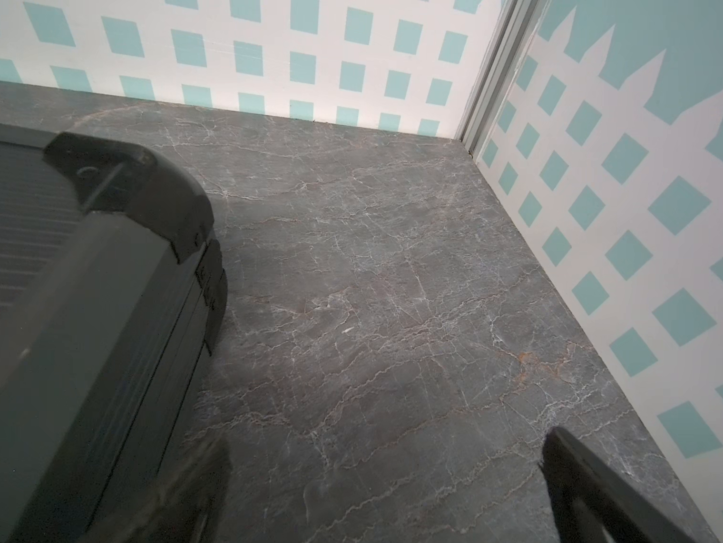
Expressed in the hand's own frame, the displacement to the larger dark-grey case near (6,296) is 101 mm left, 45 mm up and 11 mm forward.
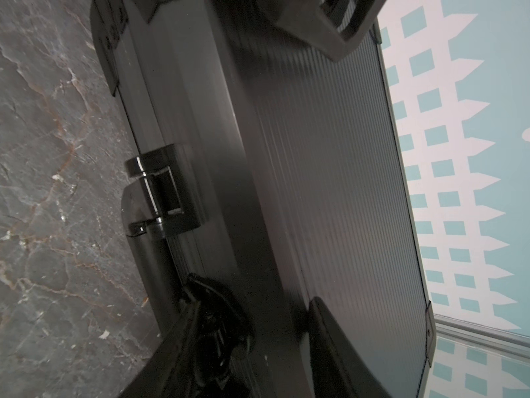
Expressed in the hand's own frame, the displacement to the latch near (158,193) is 40 mm left, 45 mm up and 22 mm forward.
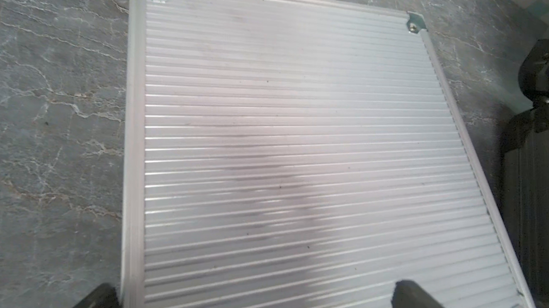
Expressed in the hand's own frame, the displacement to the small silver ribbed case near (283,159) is 15 mm right, 13 mm up and 68 mm forward.
